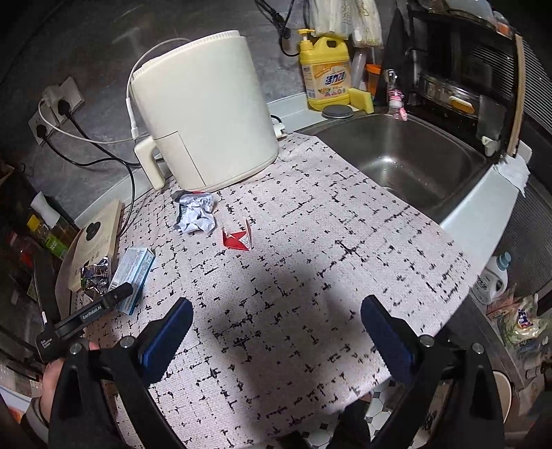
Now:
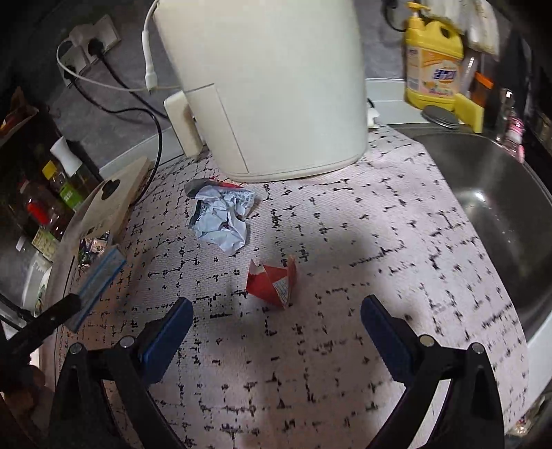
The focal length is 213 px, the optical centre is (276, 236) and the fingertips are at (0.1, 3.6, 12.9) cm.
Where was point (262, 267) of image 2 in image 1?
[229, 235]
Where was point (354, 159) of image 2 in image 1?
[272, 160]
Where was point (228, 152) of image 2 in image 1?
[190, 175]
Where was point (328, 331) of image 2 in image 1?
[279, 253]
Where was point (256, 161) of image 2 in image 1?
[209, 176]
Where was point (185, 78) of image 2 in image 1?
[156, 129]
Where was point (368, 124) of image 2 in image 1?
[276, 135]
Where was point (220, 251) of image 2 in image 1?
[199, 237]
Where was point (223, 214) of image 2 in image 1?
[197, 209]
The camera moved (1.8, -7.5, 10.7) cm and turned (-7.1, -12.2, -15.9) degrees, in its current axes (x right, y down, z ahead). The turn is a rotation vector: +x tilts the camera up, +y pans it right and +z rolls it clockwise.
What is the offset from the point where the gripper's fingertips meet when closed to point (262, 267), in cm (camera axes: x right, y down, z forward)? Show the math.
Match in image 1: (229, 235)
Lens distortion: small
With the camera's turn undone = (229, 235) rotated by (7.1, 12.2, 15.9) degrees = (280, 202)
Shift in y = 202 - 267 = -65 px
Pixels from centre = 202 - 236 = -34 px
Depth = (focal length × move down - pixels from centre × move ahead) / shift = (213 × (-7.5) - (-34) × 10.7) / (-65) = (-1597.5 - (-363.8)) / (-65) = -1233.7 / (-65) = 19.0 cm
Right of the camera = (x - centre x) × depth / focal length = (262 - 276) × 19.0 / 213 = -1.2 cm
Down from the camera = (y - centre y) × depth / focal length = (267 - 236) × 19.0 / 213 = 2.8 cm
From the fingertips = (right, down, depth) - fingertips = (-1.2, 2.8, 19.0) - (0.1, 3.6, 12.9) = (-1.3, -0.8, 6.1) cm
Would the fingertips close on that exact spot? no
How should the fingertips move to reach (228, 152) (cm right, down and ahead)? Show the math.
Match in image 1: (190, 175)
Lens distortion: too large to triangulate
Depth ≈ 21.7 cm
Right of the camera ≈ -5.2 cm
Down from the camera ≈ -9.2 cm
From the fingertips = (right, down, depth) - fingertips = (-5.2, -9.2, 21.7) - (0.1, 3.6, 12.9) = (-5.3, -12.8, 8.8) cm
Would the fingertips close on that exact spot? no
